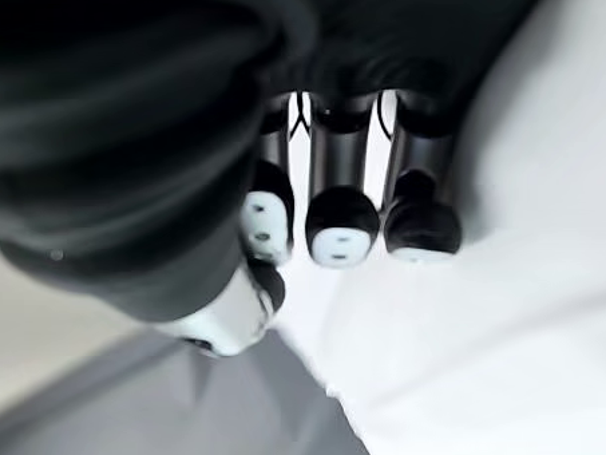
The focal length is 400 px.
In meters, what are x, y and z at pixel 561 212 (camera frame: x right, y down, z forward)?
(0.074, -0.004, 0.124)

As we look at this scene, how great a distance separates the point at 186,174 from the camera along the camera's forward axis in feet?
0.212

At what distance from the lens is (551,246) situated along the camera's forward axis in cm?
13.1

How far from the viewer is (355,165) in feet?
0.368

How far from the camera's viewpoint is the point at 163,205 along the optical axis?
6.7 cm

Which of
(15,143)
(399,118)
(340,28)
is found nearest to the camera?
(15,143)

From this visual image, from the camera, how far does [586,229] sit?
0.122m

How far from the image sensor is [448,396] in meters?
0.179

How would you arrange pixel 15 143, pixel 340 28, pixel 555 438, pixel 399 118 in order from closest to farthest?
pixel 15 143 < pixel 340 28 < pixel 399 118 < pixel 555 438

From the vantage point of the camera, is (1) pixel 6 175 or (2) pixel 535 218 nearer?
(1) pixel 6 175

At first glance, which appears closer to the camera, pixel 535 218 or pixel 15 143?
pixel 15 143

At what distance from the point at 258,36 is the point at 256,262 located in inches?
3.08

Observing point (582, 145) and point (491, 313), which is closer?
point (582, 145)

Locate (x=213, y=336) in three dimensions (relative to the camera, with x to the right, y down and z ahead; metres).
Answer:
(-0.028, 0.034, 0.121)

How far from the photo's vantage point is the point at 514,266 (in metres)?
0.144

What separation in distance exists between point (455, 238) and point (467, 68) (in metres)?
0.042

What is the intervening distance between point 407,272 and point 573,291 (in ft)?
0.220

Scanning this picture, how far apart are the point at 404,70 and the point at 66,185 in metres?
0.068

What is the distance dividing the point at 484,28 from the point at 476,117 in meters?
0.027

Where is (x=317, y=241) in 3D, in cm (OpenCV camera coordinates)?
(0.4, 0.4, 12.5)

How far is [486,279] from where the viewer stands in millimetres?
153

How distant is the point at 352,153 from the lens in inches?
4.30

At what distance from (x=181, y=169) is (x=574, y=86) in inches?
3.27
